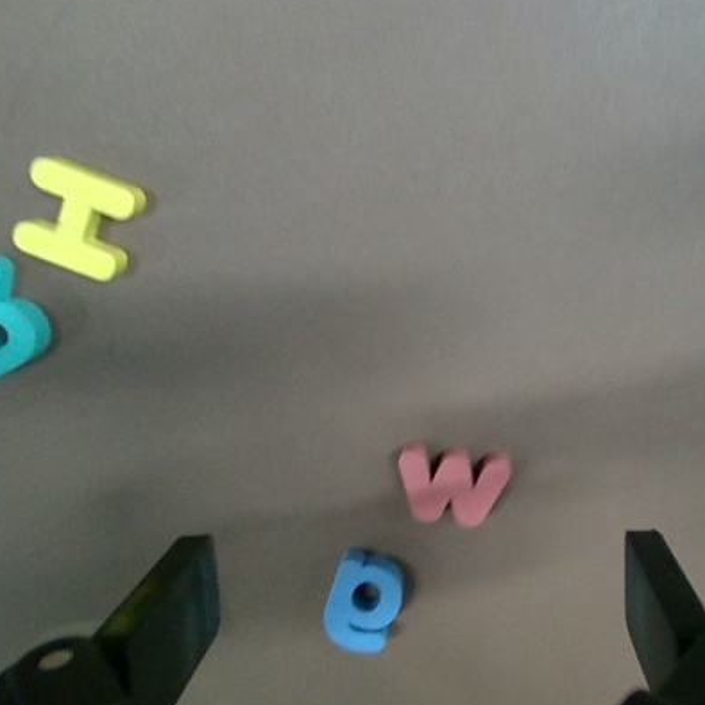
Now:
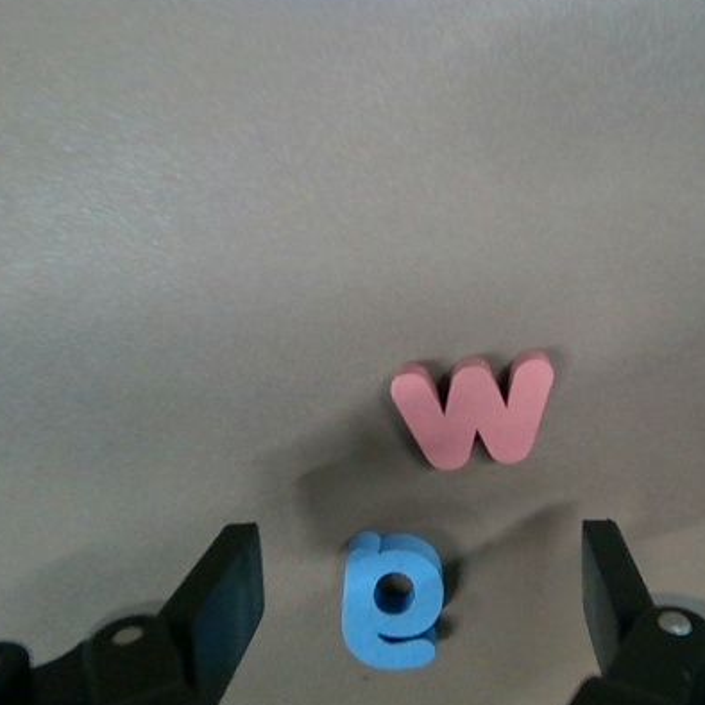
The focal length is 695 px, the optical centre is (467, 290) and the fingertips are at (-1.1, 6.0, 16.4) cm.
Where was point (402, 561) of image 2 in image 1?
[377, 575]
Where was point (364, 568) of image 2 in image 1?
[350, 573]
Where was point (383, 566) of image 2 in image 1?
[364, 576]
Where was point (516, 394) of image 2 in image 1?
[482, 480]
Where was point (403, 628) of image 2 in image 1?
[367, 623]
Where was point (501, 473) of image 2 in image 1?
[460, 532]
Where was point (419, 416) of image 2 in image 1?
[413, 479]
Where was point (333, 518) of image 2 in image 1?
[335, 535]
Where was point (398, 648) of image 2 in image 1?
[359, 636]
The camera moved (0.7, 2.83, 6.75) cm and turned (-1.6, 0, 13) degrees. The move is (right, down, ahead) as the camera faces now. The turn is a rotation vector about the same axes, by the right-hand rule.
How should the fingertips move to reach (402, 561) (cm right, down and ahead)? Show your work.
Match in image 1: (377, 575)
Lens distortion: small
Without the rotation = (377, 575) rotated by (1.6, 0, -13) degrees = (442, 565)
Shift in x = 442 - 402 = 40 px
Pixels from centre = 442 - 467 = -25 px
Depth = (focal length × move right - pixels from centre × move ahead) / shift = (695 × 0.7 - (-25) × 6.75) / 40 = (486.5 - (-168.75)) / 40 = 655.25 / 40 = 16.4 cm
Right of the camera = (x - centre x) × depth / focal length = (402 - 467) × 16.4 / 695 = -1.5 cm
Down from the camera = (y - centre y) × depth / focal length = (561 - 290) × 16.4 / 695 = 6.4 cm
From the fingertips = (right, down, depth) - fingertips = (-1.5, 6.4, 16.4) - (-1.1, 6.0, 16.4) = (-0.4, 0.4, 0.0) cm
If I closed now, would that point be between the fingertips? yes
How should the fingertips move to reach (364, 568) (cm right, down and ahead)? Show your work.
Match in image 1: (350, 573)
Lens distortion: small
Without the rotation = (350, 573) rotated by (1.6, 0, -13) degrees = (415, 570)
Shift in x = 415 - 364 = 51 px
Pixels from centre = 415 - 467 = -52 px
Depth = (focal length × move right - pixels from centre × move ahead) / shift = (695 × 0.7 - (-52) × 6.75) / 51 = (486.5 - (-351)) / 51 = 837.5 / 51 = 16.4 cm
Right of the camera = (x - centre x) × depth / focal length = (364 - 467) × 16.4 / 695 = -2.4 cm
Down from the camera = (y - centre y) × depth / focal length = (568 - 290) × 16.4 / 695 = 6.6 cm
From the fingertips = (right, down, depth) - fingertips = (-2.4, 6.6, 16.4) - (-1.1, 6.0, 16.4) = (-1.3, 0.6, 0.0) cm
If I closed now, would that point be between the fingertips? yes
